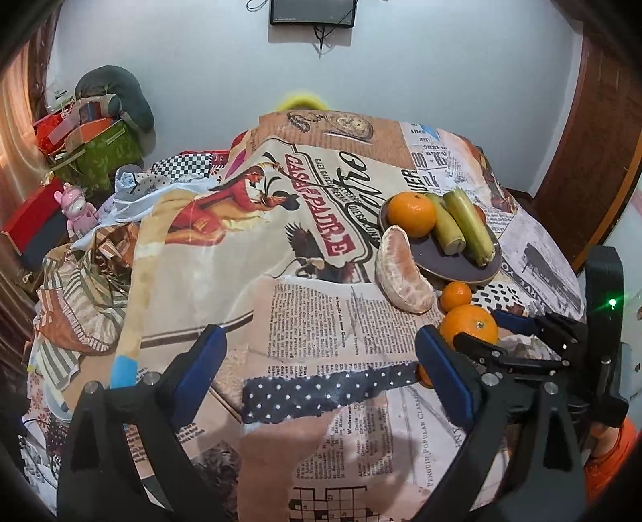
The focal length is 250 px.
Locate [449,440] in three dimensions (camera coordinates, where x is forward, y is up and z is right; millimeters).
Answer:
(145, -153, 108)

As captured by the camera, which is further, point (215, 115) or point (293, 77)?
point (215, 115)

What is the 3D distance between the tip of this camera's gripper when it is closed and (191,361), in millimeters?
72

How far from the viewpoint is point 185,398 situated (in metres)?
0.066

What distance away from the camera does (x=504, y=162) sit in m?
1.458

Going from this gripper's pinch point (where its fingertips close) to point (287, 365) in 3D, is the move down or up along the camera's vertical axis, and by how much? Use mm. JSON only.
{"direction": "down", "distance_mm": 58}

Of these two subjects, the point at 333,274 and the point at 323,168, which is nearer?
the point at 333,274

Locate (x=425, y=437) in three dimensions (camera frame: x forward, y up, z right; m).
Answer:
(0.152, -0.148, 0.086)

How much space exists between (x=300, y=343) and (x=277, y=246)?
0.122 metres

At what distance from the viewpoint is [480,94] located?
1.070 m

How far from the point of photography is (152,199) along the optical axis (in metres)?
0.449

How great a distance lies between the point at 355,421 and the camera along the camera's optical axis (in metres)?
0.166

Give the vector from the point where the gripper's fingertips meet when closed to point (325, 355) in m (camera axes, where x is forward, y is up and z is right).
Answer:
(0.074, -0.050, 0.004)

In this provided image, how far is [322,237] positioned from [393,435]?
23.2cm

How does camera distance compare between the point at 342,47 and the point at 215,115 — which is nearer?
the point at 342,47

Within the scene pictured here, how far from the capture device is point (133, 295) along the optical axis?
23.3 cm

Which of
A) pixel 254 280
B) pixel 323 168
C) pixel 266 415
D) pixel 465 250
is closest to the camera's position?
pixel 266 415

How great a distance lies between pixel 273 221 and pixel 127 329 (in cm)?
23.4

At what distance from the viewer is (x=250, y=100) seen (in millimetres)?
1082

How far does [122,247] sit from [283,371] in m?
0.422

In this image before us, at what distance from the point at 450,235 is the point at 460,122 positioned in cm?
147.2

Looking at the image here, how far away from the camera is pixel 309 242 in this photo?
0.957 ft

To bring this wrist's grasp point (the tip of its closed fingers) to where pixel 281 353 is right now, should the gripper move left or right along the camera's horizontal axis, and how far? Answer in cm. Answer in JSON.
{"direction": "left", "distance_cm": 3.5}

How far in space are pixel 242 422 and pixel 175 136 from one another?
152.1 cm

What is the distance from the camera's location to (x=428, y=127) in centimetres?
59.2

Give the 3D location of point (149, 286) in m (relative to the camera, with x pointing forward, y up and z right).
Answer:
(0.230, -0.032, -0.197)

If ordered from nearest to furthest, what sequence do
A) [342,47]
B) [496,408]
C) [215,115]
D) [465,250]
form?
[496,408]
[465,250]
[342,47]
[215,115]
